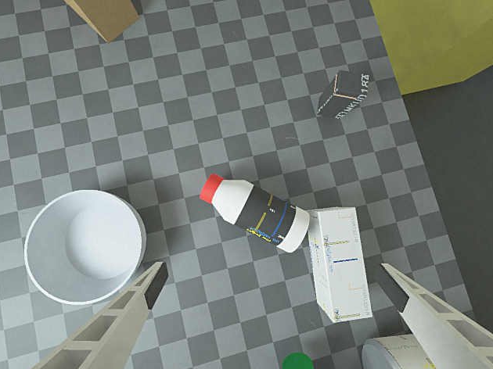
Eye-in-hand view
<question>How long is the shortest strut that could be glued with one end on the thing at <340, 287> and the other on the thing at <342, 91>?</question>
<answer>11 cm</answer>
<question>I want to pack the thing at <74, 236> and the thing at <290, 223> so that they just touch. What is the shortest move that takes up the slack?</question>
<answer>6 cm</answer>
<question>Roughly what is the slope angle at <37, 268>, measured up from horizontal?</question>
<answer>82°</answer>
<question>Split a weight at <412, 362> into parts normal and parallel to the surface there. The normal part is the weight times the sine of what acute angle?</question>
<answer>23°</answer>
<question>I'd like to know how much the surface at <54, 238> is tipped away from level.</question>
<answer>61°</answer>
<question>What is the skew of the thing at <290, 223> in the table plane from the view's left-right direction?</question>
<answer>27°</answer>
